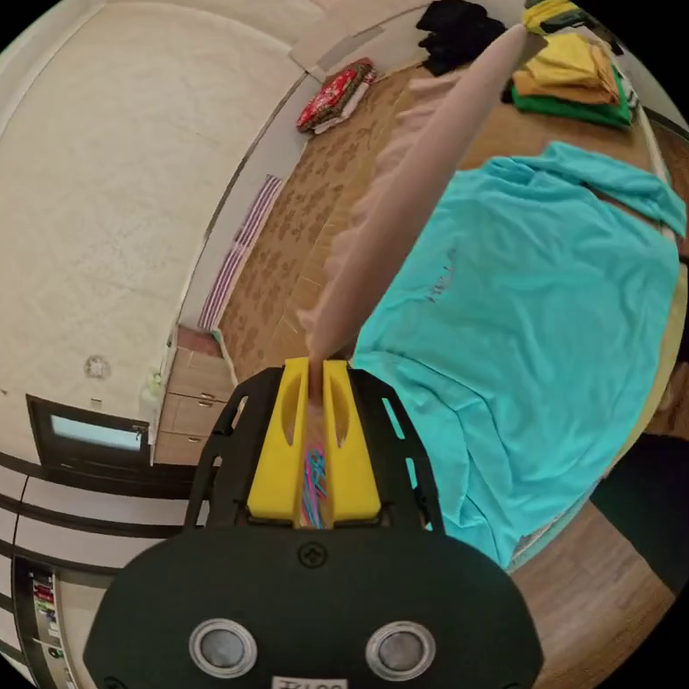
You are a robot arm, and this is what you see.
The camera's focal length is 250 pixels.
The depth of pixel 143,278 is 140.9 centimeters.
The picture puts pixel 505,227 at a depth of 37.2 centimeters.
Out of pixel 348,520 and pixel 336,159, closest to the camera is pixel 348,520.
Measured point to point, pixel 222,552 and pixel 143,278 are 205.3 centimeters apart.
